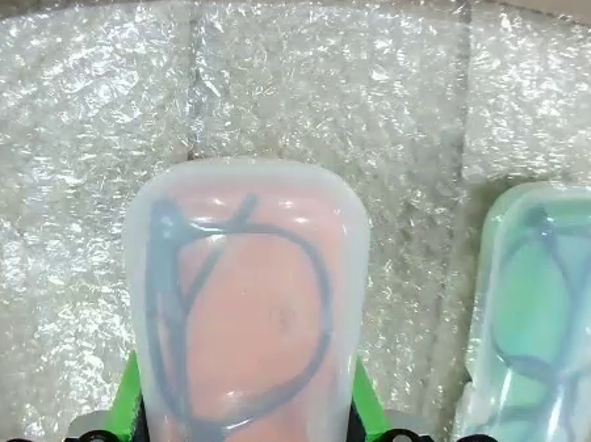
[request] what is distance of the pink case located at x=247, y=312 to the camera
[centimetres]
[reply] 11 cm
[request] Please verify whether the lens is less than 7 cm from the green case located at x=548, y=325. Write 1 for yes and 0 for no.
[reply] 0
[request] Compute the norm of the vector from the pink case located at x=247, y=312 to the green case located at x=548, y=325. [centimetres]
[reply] 11 cm
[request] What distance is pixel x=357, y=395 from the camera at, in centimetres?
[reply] 12 cm
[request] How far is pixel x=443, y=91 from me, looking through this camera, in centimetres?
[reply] 15 cm
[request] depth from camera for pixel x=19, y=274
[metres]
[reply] 0.16 m
